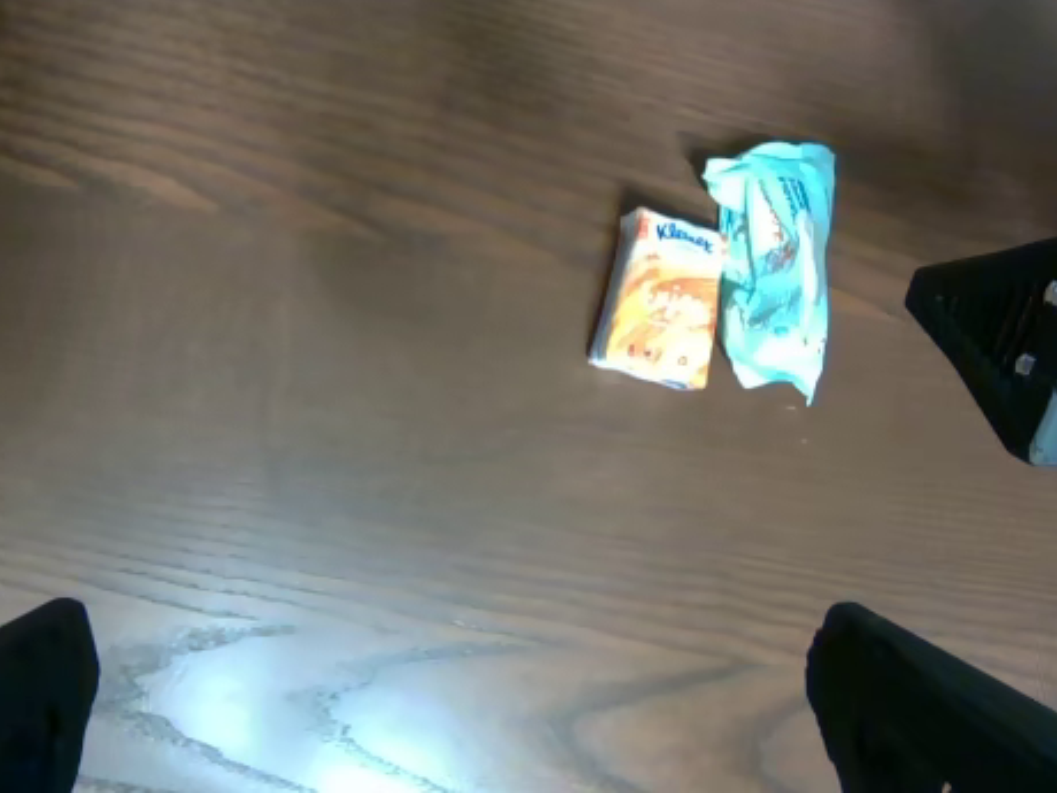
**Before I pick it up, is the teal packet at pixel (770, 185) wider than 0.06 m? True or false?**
False

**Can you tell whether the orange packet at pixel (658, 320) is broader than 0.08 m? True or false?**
False

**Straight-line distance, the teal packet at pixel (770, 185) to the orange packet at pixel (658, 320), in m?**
Roughly 0.082 m

